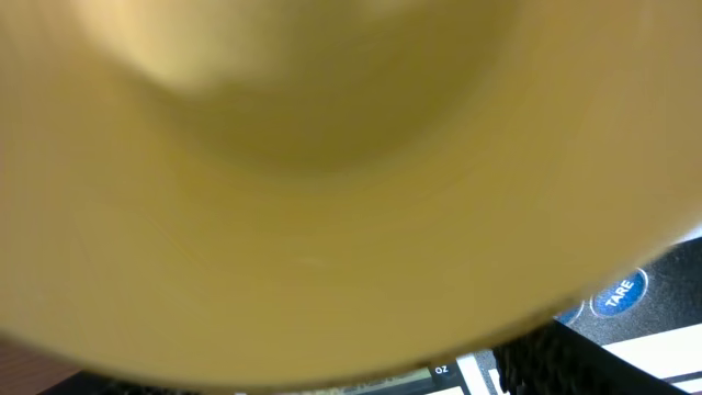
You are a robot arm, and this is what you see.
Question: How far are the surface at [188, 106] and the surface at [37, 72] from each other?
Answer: They're about 2.5 centimeters apart.

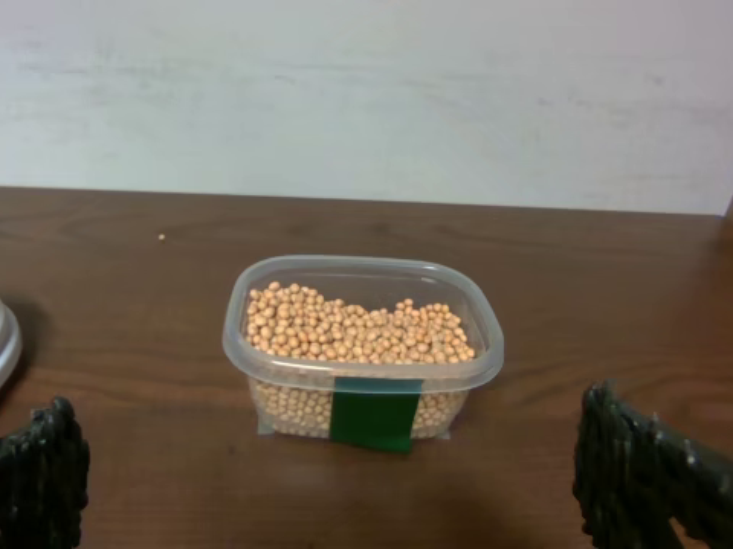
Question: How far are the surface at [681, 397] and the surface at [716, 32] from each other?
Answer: They're about 45.2 centimeters apart.

